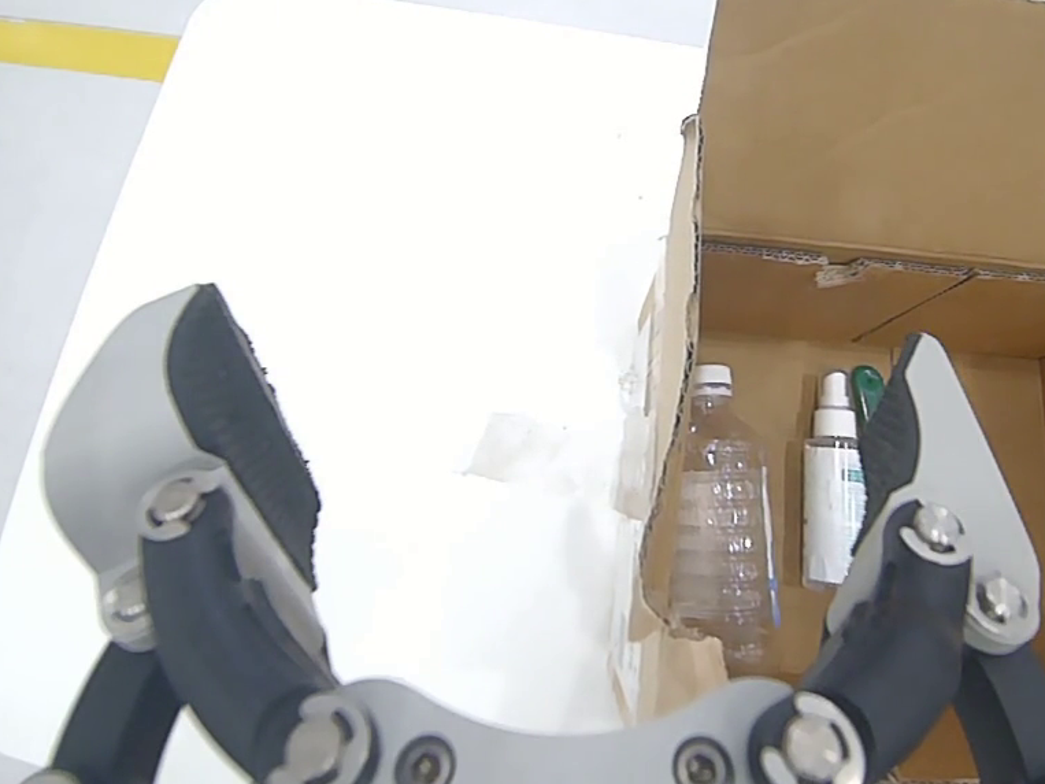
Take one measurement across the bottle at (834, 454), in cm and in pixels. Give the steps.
True span ≈ 13.2 cm
Edge pixels: (834, 372), (834, 584)
Span in the image = 584 − 372 = 212 px
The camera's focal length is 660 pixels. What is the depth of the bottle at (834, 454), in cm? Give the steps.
Distance from the camera = focal length × true span ÷ span in the image = 660 × 13.2 ÷ 212 = 41.1 cm
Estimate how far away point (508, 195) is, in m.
0.496
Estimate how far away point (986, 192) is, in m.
0.300
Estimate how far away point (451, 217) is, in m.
0.490
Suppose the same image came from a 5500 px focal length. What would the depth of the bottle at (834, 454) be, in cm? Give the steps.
Distance from the camera = focal length × true span ÷ span in the image = 5500 × 13.2 ÷ 212 = 342.5 cm
